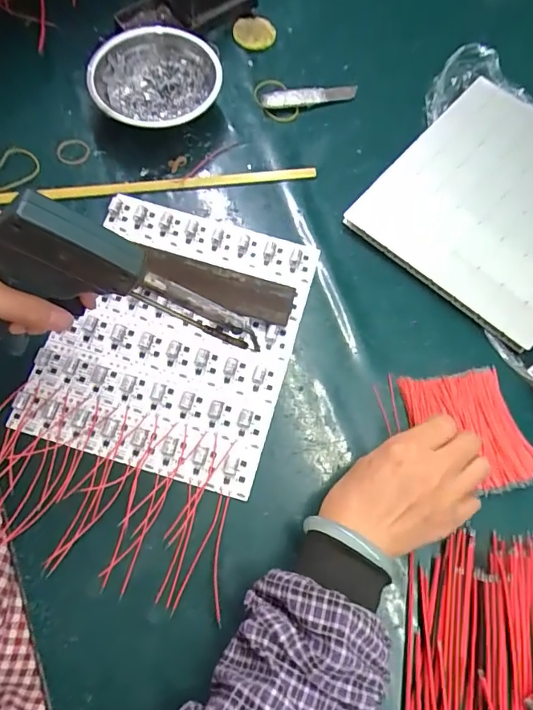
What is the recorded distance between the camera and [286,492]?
0.383 m

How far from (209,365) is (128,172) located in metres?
0.228

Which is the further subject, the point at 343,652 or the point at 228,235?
the point at 228,235

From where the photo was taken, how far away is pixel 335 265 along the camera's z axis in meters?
0.457

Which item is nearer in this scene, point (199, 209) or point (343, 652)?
point (343, 652)

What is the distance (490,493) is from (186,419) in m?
0.253

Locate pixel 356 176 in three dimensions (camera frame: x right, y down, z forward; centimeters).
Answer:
(8.8, -17.6, 48.1)

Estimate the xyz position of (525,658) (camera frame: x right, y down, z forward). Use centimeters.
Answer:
(18.3, 21.5, 34.2)

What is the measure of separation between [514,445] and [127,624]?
33.5 cm

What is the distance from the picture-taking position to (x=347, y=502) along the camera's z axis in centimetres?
33.6

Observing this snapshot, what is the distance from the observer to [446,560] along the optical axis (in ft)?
1.221

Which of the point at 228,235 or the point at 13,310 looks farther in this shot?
the point at 228,235

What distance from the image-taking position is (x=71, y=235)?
287 millimetres

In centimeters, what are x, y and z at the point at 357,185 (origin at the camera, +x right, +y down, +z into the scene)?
(8.9, -16.6, 47.6)

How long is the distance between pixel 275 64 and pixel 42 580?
0.575 metres

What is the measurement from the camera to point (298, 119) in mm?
528

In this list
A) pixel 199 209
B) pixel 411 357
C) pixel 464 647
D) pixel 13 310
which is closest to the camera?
pixel 13 310

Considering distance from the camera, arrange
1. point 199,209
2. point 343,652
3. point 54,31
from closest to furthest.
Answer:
point 343,652, point 199,209, point 54,31

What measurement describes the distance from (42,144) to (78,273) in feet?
0.926

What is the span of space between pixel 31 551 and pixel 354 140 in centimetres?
47.8

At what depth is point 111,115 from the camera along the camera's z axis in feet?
1.579

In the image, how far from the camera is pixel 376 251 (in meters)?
0.453

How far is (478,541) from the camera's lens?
0.377 meters
